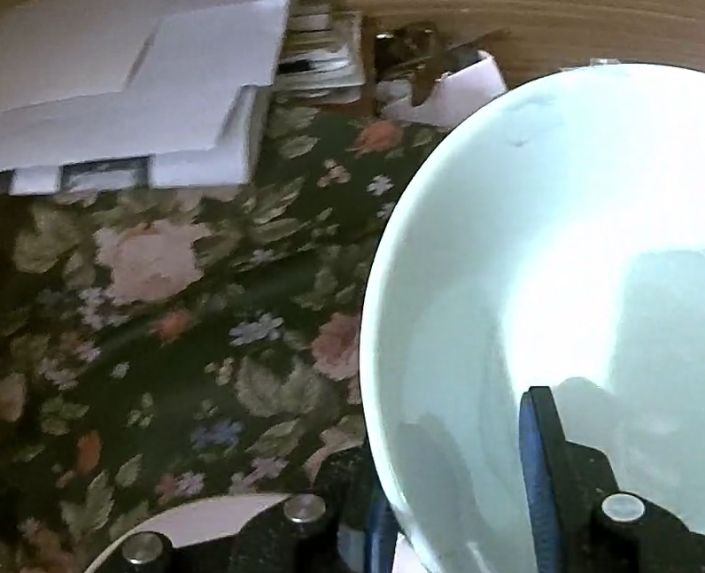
The estimated depth of the spot at pixel (667, 223) from the camera is 5.4 inches.
The spot at pixel (542, 277) is at a depth of 5.5 inches.
The spot at pixel (69, 143) lies at roughly 7.8 inches from the camera.
The z-distance from the camera to the spot at pixel (61, 259) is 9.8 inches.
The spot at pixel (661, 512) has a depth from the camera of 2.7 inches.
Straight-line distance, the spot at pixel (61, 259) to the spot at pixel (542, 277): 9.0 inches.
The z-distance from the camera to the spot at pixel (64, 220) is 9.3 inches.
